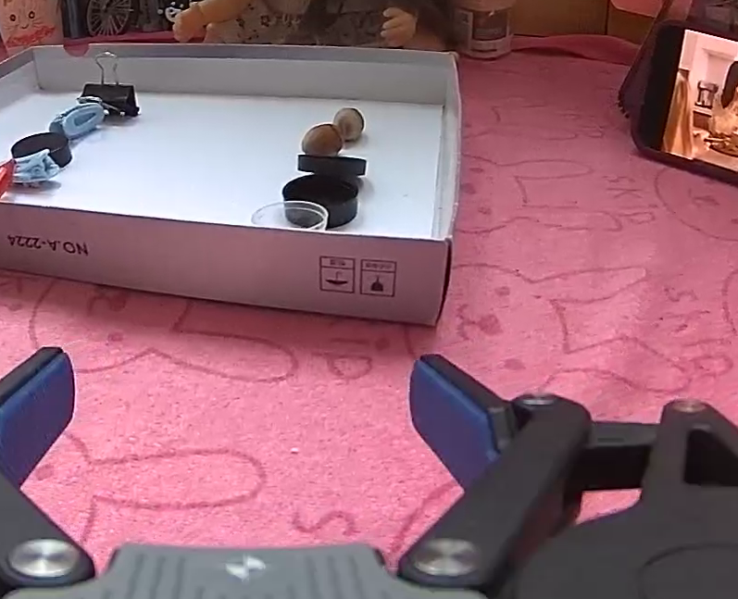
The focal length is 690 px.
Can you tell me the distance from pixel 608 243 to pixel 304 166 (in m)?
0.148

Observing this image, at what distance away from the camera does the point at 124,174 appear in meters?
0.338

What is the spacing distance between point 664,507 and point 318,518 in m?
0.127

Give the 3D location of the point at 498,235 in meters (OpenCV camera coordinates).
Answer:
(0.057, -0.027, 0.301)

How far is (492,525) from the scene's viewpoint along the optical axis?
0.068 metres

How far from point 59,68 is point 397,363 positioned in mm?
359

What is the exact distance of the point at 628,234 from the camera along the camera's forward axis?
0.301 meters

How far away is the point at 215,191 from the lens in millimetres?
325

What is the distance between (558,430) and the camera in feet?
0.292

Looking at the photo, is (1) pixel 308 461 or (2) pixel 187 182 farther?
(2) pixel 187 182

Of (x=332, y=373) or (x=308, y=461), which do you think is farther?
(x=332, y=373)

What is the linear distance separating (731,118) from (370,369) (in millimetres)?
260

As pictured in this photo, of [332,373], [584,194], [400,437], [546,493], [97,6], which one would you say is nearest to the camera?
[546,493]

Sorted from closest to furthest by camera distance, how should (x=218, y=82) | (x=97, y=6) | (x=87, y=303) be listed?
(x=87, y=303), (x=218, y=82), (x=97, y=6)

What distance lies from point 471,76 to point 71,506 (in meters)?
0.408

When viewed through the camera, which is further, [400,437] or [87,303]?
[87,303]

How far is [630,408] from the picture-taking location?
21.3 cm

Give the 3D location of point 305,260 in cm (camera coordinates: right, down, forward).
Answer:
(-2.2, -1.3, 23.6)

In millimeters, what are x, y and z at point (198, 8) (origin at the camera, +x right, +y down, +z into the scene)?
(-119, -207, 451)

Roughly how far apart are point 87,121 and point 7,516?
0.361m

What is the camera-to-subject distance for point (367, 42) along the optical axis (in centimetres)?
46.2

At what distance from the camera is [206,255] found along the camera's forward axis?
0.240 m

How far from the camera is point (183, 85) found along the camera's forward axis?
1.429ft
